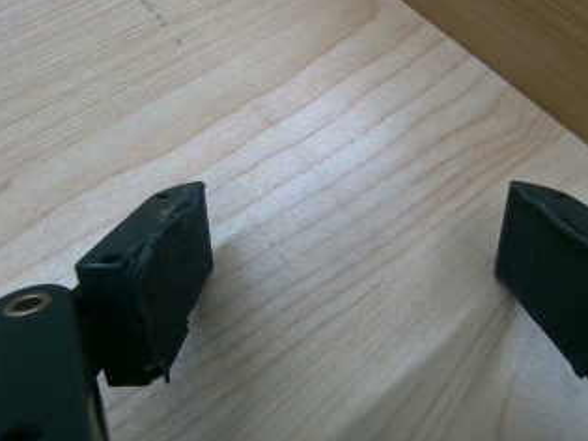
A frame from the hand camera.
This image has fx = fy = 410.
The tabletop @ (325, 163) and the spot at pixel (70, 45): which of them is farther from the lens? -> spot at pixel (70, 45)
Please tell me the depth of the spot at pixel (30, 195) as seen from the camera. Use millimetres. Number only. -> 116
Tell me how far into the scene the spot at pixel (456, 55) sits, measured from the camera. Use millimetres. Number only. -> 128
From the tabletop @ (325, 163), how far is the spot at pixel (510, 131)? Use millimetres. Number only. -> 56
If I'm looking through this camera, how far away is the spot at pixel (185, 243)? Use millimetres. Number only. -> 83
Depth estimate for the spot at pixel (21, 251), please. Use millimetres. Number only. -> 109
